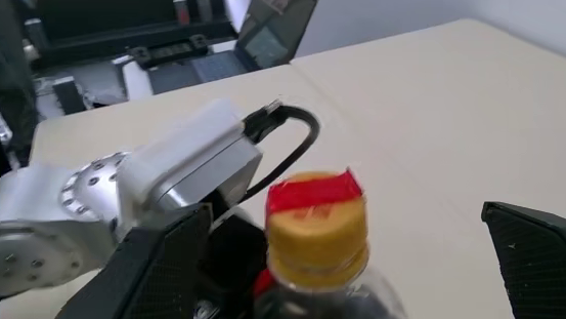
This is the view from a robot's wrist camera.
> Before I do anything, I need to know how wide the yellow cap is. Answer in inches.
1.1
